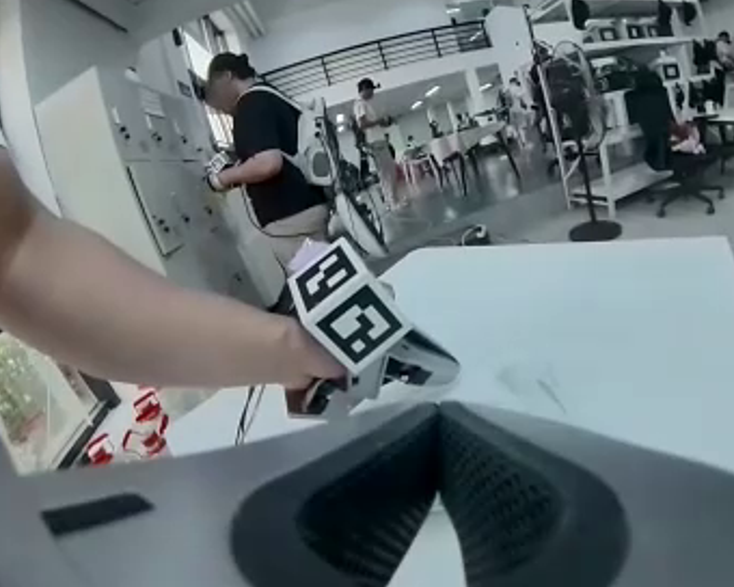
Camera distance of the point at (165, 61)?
about 252.3 cm

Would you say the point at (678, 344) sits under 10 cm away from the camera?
no

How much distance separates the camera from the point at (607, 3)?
about 156.0 cm

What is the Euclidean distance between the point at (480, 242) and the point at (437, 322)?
about 205.4 cm

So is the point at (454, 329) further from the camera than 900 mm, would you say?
no

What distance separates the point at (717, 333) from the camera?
about 24.2 cm

